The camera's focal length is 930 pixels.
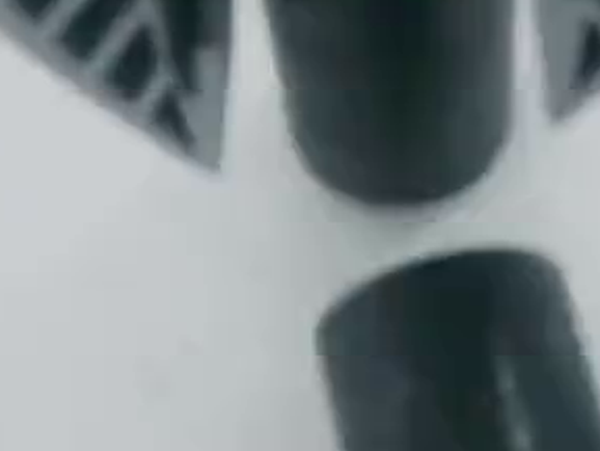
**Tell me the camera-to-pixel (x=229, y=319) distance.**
~15.7 cm

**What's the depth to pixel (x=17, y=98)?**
~15.0 cm

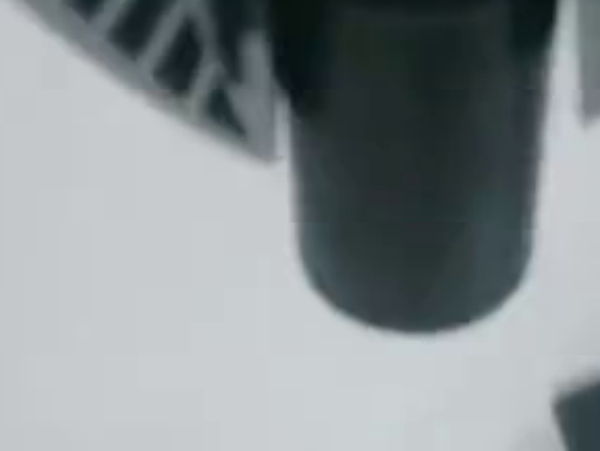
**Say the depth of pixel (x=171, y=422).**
~22.9 cm

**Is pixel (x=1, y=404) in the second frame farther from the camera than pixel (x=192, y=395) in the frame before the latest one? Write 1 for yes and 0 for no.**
1

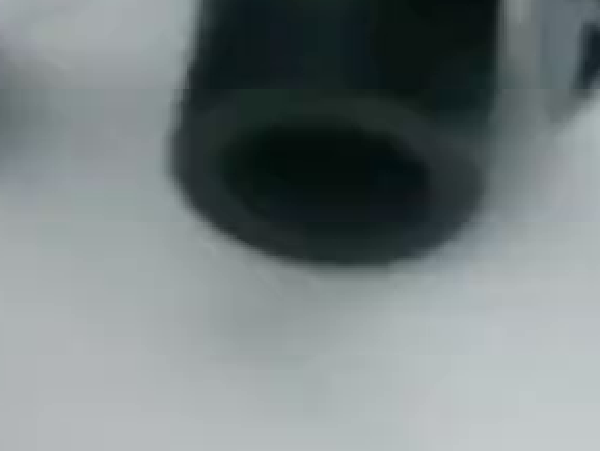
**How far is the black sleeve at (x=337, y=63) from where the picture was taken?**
~8.7 cm

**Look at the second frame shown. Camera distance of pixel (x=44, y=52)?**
~22.5 cm

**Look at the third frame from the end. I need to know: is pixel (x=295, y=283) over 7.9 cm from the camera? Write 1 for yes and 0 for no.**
1

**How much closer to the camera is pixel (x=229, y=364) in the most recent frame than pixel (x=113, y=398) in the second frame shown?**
9.9 cm

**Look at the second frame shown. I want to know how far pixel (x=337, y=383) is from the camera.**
~22.8 cm

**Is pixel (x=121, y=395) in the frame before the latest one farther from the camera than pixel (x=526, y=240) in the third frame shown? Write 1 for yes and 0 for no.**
1

